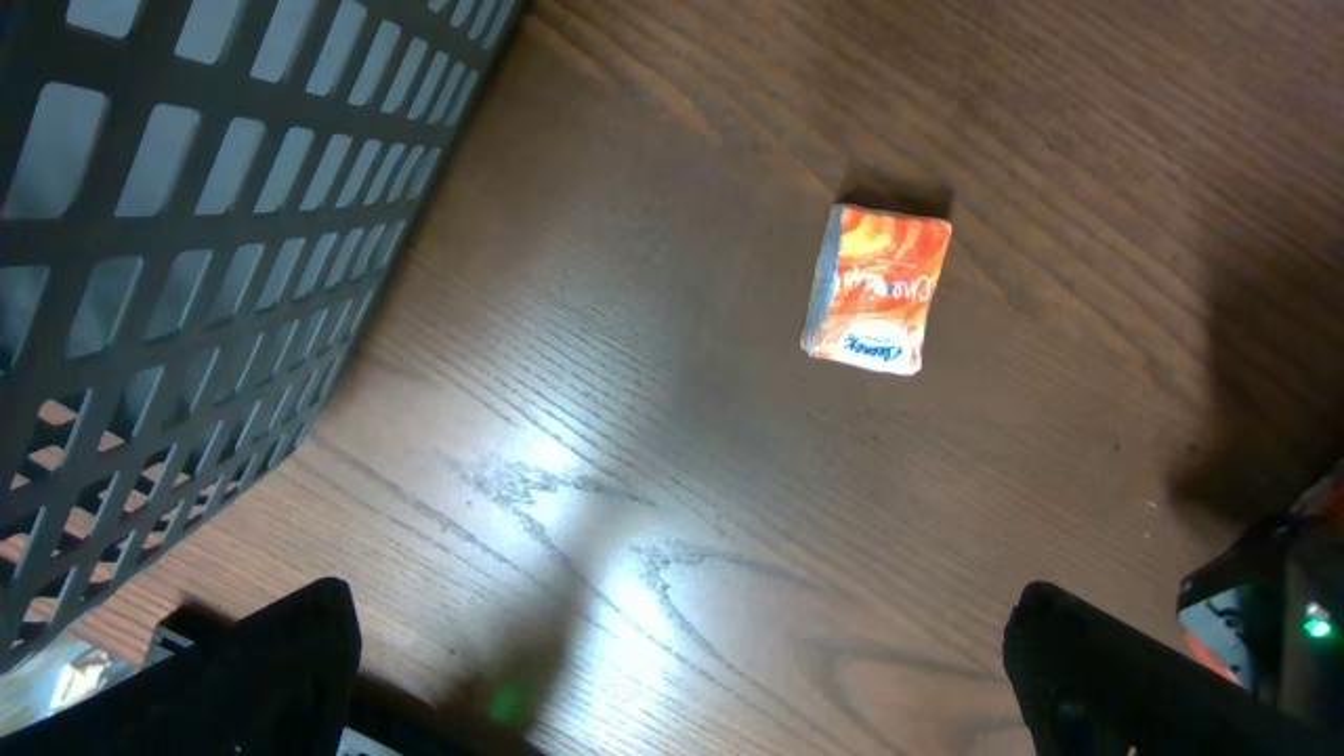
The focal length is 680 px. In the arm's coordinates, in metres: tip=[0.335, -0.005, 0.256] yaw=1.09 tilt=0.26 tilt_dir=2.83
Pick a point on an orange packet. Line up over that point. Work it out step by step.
Orange packet: pixel (885, 248)
Spot straight below the gripper: (698, 339)
Gap right in the image ≈ 0.086 m
Gap up in the image ≈ 0.048 m
Image right, in the arm's axes = (cos(yaw), sin(yaw)) = (cos(1.09), sin(1.09)) = (0.462, 0.887)
Image up, in the arm's axes = (-sin(yaw), cos(yaw)) = (-0.887, 0.462)
Move = gap right * image right + gap up * image up = 0.086 * (0.462, 0.887) + 0.048 * (-0.887, 0.462) = (-0.003, 0.098) m
Goal = tip + move = (0.335, -0.005) + (-0.003, 0.098) = (0.332, 0.093) m
Distance to move = sqrt((-0.003)^2 + 0.098^2) = 0.098 m
Lined up to begin with (within 0.02 m)? 0.098 >= 0.02, so no
